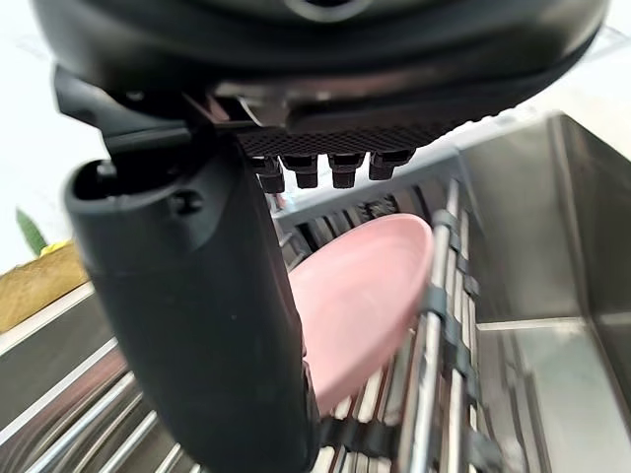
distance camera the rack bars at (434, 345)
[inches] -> 4.9 inches.
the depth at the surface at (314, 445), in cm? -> 8.2 centimetres.
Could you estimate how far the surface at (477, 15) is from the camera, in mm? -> 42 millimetres.
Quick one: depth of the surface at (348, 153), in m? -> 0.079 metres.
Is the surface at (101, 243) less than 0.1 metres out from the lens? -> Yep.
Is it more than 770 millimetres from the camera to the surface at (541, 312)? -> Nope.
